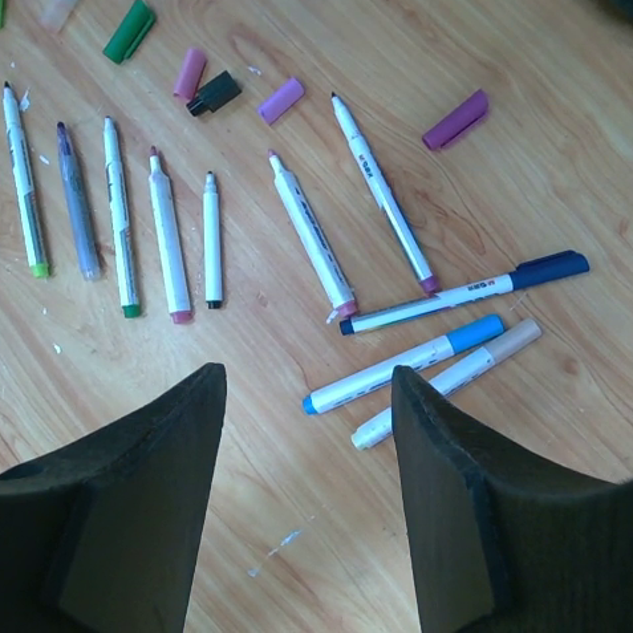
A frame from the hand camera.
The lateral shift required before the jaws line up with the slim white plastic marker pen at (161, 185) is 9.8 cm to the left.
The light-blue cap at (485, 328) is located 16.7 cm from the end effector's fingertips.
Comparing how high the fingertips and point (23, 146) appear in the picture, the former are lower.
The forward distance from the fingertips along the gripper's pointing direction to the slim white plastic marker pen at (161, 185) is 18.4 cm.
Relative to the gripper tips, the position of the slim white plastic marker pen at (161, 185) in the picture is higher.
